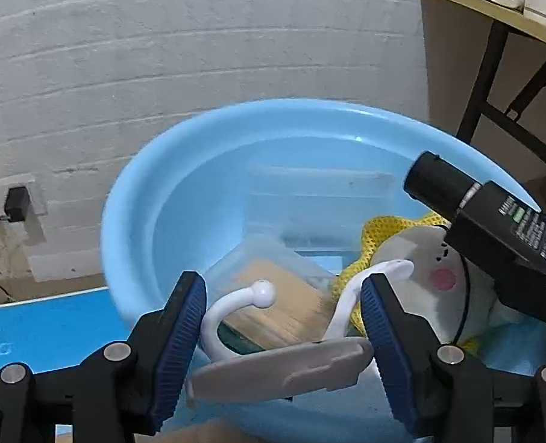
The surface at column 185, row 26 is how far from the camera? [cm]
The surface at column 185, row 26 sits about 53.1 centimetres away.

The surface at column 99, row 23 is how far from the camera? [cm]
The surface at column 99, row 23 sits about 47.7 centimetres away.

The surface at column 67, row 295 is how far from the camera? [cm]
The surface at column 67, row 295 sits about 23.4 centimetres away.

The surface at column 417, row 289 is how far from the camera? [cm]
The surface at column 417, row 289 sits about 17.2 centimetres away.

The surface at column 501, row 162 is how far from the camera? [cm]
The surface at column 501, row 162 sits about 111.4 centimetres away.

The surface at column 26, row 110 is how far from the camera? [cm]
The surface at column 26, row 110 sits about 51.9 centimetres away.

